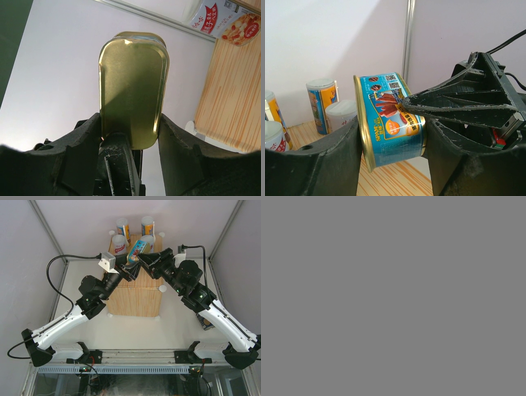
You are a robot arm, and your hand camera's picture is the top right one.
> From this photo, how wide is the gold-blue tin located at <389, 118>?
Approximately 0.045 m.
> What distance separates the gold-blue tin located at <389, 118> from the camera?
0.123 m.
